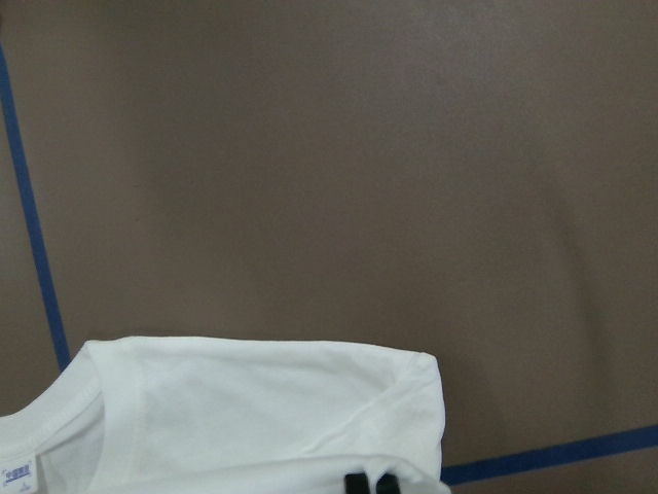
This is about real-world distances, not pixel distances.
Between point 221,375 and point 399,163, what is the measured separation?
15.8 centimetres

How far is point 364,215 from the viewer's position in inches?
10.42

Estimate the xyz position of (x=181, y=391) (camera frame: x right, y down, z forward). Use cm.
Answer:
(-8.8, 8.6, 28.0)

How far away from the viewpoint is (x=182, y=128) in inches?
11.47

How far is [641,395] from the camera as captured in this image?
0.233 meters

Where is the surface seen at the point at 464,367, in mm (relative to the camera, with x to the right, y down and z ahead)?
(71, 65, 251)

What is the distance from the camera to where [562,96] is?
0.246m

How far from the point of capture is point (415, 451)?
9.51 inches

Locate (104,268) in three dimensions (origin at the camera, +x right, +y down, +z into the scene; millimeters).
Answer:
(-142, 14, 298)

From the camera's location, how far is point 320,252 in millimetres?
269

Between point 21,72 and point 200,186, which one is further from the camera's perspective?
point 21,72

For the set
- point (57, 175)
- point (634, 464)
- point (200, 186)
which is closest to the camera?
point (634, 464)

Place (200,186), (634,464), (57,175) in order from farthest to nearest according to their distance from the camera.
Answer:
(57,175) → (200,186) → (634,464)

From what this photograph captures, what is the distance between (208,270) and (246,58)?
0.129m

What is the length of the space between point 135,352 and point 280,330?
92 millimetres

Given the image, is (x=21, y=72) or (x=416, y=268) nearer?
(x=416, y=268)

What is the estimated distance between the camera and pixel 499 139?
25.2cm

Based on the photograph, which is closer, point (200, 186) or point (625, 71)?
point (625, 71)

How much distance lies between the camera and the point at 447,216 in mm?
255

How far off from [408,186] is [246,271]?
10.5cm

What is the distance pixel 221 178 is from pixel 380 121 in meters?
0.099

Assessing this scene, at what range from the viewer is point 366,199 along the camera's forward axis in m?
0.265

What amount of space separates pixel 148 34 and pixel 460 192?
21.6 centimetres
